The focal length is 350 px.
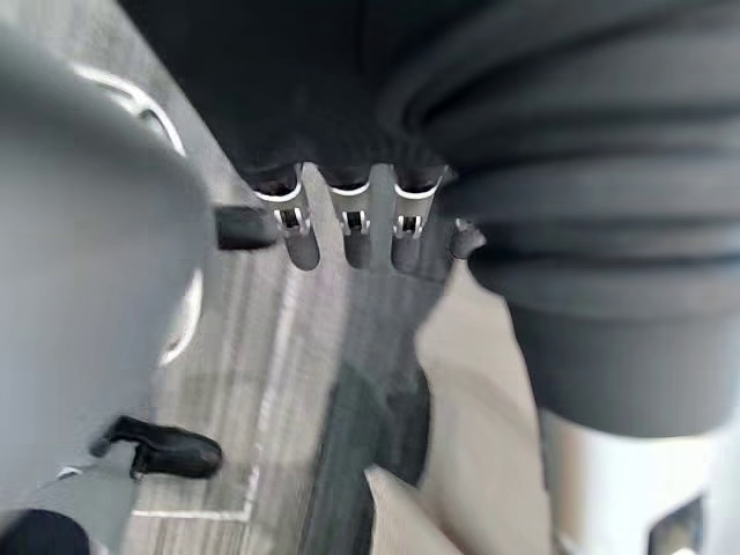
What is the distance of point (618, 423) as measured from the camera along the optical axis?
0.067 meters

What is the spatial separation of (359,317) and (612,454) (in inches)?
21.40

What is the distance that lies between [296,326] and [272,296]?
0.208ft

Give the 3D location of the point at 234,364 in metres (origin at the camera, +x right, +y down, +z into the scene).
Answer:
(-0.230, 0.121, 0.554)

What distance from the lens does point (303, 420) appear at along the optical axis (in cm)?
60.1

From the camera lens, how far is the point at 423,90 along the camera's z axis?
5.9cm

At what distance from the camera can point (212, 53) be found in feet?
0.205

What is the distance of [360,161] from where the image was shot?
3.46 inches

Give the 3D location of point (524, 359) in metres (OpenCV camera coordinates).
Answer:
(0.033, 0.016, 0.080)

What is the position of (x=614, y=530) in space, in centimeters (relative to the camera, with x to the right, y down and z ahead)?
(5.0, 5.2, 7.5)

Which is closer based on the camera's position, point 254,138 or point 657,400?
point 657,400

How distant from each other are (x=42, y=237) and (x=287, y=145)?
99 mm

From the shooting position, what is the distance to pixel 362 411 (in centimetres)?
62.9

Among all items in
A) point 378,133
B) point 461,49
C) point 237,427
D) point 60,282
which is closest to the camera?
point 461,49

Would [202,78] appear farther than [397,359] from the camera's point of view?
No

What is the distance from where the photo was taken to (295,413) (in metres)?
0.595

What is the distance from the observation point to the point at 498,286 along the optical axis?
69mm

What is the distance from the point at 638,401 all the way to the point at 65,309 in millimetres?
176

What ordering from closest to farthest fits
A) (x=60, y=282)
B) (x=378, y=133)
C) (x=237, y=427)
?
1. (x=378, y=133)
2. (x=60, y=282)
3. (x=237, y=427)

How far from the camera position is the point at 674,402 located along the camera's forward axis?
6.2 cm

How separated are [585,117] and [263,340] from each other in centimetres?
56.9

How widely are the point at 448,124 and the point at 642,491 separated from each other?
81 millimetres

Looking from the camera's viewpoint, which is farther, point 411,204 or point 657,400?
point 411,204
